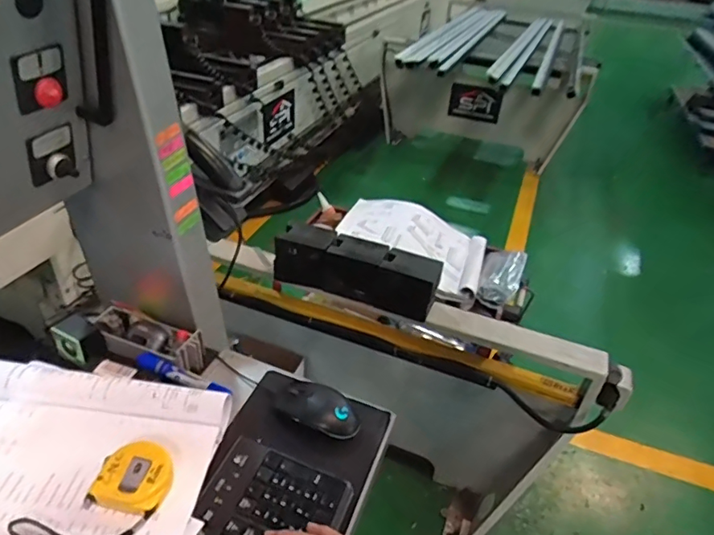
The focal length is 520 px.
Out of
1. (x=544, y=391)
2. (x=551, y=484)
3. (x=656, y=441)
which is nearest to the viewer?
(x=544, y=391)

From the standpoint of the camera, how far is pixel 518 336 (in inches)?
49.92

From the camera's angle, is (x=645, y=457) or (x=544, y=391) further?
(x=645, y=457)

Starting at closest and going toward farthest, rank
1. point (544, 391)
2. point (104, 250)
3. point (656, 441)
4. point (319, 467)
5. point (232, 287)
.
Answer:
1. point (319, 467)
2. point (104, 250)
3. point (544, 391)
4. point (232, 287)
5. point (656, 441)

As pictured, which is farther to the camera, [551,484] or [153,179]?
[551,484]

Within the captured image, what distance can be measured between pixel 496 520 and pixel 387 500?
353mm

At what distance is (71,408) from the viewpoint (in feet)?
1.99

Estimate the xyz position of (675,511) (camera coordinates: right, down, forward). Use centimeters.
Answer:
(107.4, 82.2, 174.6)

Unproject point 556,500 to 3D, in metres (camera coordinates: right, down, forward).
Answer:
(0.685, 0.798, 1.776)

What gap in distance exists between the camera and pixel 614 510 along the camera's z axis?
176.2cm

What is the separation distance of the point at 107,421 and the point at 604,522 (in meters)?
1.71

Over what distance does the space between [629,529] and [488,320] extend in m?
0.99

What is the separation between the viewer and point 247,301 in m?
1.61

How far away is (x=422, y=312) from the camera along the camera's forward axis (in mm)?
1329

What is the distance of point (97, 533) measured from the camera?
0.51 meters

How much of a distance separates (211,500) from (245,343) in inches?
49.43

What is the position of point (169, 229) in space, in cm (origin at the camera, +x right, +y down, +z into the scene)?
(-24.5, -5.0, 67.6)

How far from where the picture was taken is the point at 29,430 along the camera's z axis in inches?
23.15

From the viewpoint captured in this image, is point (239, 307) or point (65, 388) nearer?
point (65, 388)

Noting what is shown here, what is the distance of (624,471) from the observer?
1.91 meters

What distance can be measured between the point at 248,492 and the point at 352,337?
0.95m

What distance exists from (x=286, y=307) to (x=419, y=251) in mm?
437

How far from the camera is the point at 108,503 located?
52.0cm
